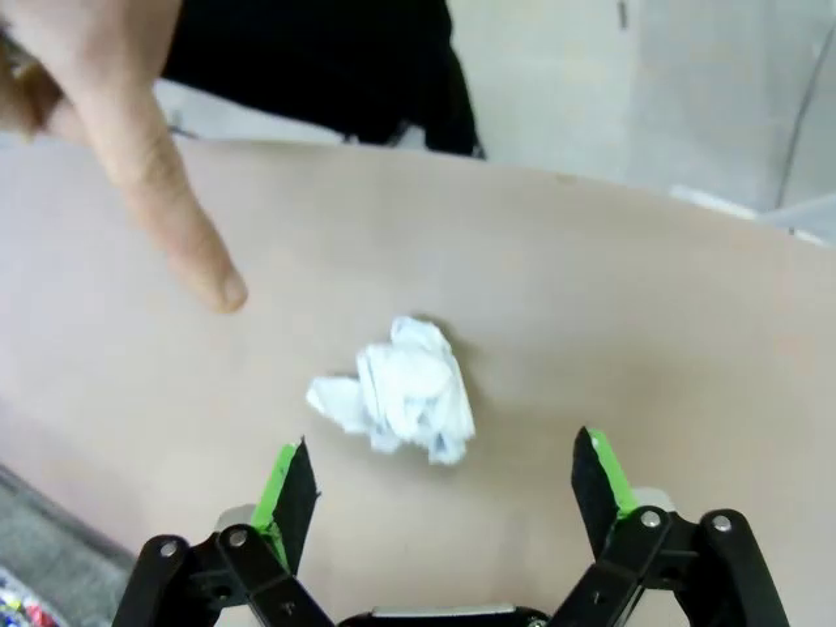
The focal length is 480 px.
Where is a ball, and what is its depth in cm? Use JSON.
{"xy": [399, 388], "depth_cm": 17.3}
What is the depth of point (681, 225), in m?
0.176
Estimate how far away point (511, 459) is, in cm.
20.1
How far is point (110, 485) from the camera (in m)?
0.263
